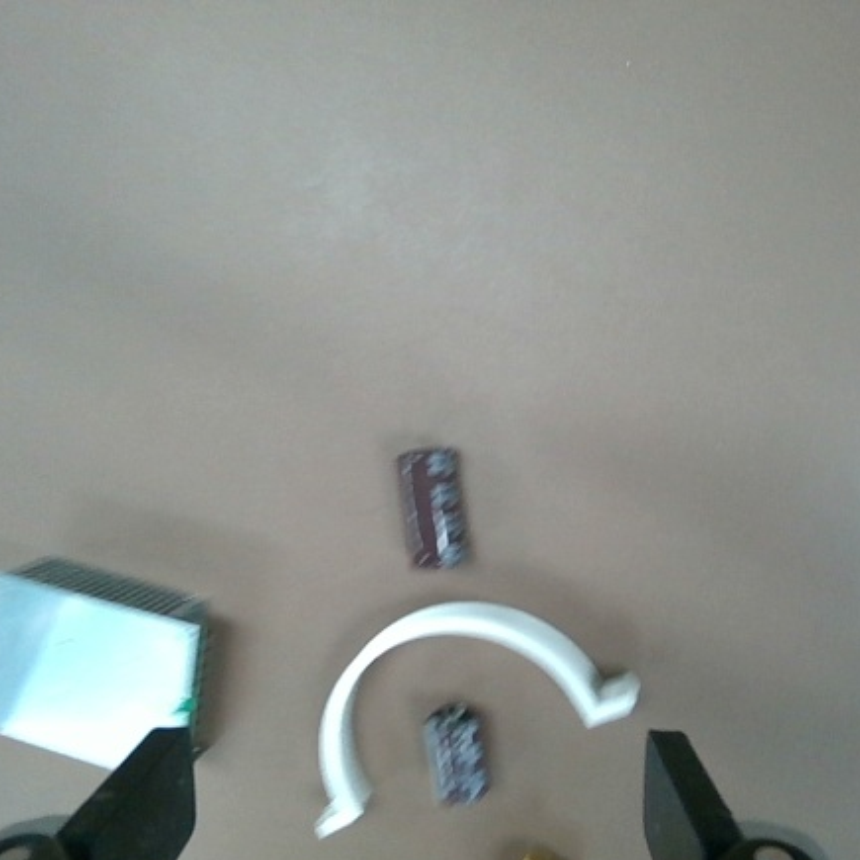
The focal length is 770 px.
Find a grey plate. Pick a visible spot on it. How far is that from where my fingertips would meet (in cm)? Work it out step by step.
Where the fingertips would meet: pixel (418, 772), depth ≈ 16.4 cm
Grey plate: pixel (87, 669), depth ≈ 43.3 cm
Forward = object depth - fingertip depth = 43.3 - 16.4 = 26.9 cm
Right of the fingertips ≈ -20.5 cm
Down from the fingertips ≈ 4.4 cm
Straight-line distance = sqrt(forward^2 + right^2 + down^2) = sqrt(26.9^2 + (-20.5)^2 + 4.4^2) = 34.1 cm
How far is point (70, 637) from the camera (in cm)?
43.2
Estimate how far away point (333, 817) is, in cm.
44.1
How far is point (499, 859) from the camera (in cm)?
45.5
